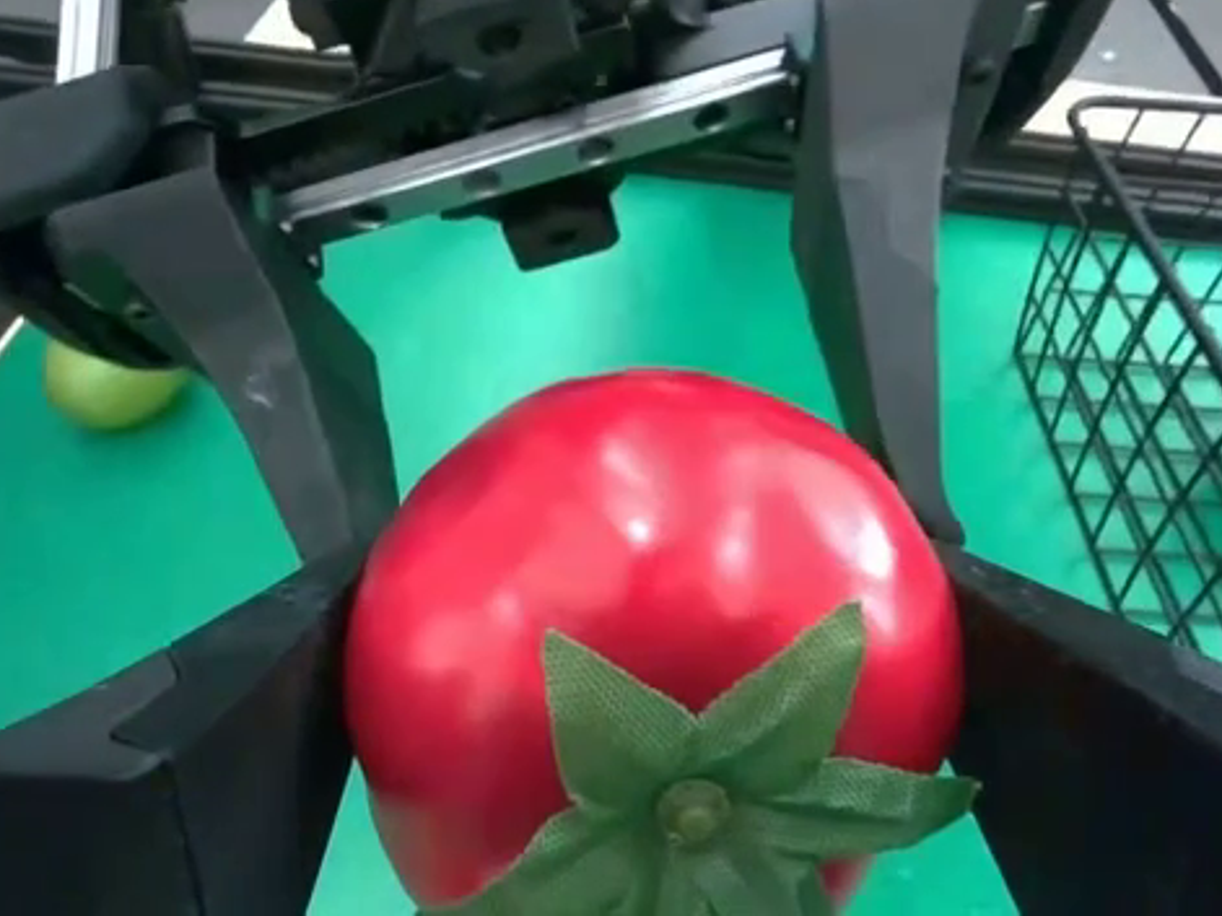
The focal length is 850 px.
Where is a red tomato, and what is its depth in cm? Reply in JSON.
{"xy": [657, 517], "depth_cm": 8.3}
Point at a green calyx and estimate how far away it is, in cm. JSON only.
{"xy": [717, 800], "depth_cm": 7.8}
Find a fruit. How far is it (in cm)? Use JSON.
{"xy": [110, 395], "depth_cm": 34.0}
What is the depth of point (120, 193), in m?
0.128
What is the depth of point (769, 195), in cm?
49.0
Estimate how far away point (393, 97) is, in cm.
14.1
